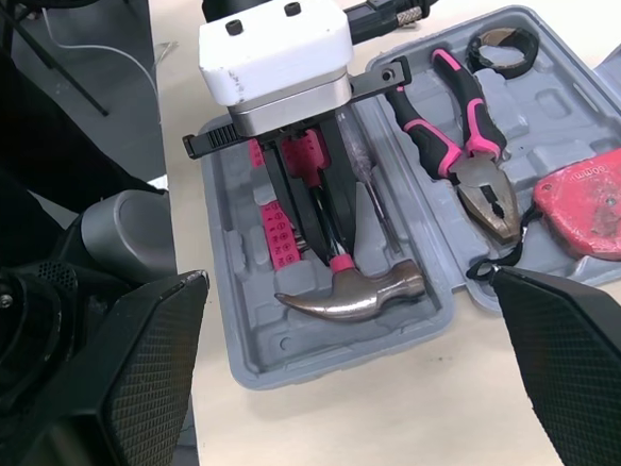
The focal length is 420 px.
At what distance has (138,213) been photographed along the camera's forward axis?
1.217 ft

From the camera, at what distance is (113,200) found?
0.356 meters

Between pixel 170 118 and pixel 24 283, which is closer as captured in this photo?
pixel 24 283

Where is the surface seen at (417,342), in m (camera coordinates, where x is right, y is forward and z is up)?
(0.051, 0.201, -0.052)

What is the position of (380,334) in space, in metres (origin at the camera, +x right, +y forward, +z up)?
(0.035, 0.211, -0.051)

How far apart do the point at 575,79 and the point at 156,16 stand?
393 mm

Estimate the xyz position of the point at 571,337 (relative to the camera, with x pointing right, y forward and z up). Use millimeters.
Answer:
(44, 69, -17)

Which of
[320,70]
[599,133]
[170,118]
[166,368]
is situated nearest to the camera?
[166,368]

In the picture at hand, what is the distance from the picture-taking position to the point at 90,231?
13.60 inches

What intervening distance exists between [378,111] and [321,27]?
0.533ft

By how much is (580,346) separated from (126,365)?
0.071 metres

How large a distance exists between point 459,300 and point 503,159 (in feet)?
0.289

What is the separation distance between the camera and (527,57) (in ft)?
0.889

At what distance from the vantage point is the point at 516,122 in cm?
24.9

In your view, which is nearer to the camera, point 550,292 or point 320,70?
point 550,292

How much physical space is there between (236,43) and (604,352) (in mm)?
121

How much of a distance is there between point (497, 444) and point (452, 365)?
0.126 feet

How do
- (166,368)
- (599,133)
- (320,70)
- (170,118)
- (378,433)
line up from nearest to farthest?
(166,368)
(320,70)
(378,433)
(599,133)
(170,118)

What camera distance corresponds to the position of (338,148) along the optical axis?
20.6cm

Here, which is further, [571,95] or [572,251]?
[571,95]

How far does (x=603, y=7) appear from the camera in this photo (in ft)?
0.971

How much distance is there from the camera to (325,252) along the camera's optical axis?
0.222 meters

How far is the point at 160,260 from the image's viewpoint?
1.206ft
